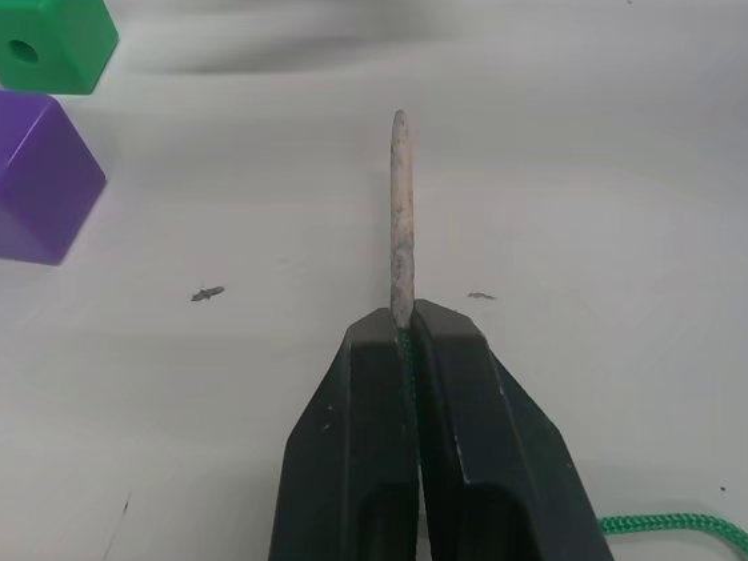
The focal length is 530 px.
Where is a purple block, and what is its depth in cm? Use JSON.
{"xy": [16, 181], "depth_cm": 10.7}
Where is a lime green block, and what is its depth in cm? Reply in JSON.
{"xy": [34, 15], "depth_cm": 13.5}
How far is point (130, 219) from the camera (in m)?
0.132
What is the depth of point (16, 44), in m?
0.146
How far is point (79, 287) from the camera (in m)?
0.122
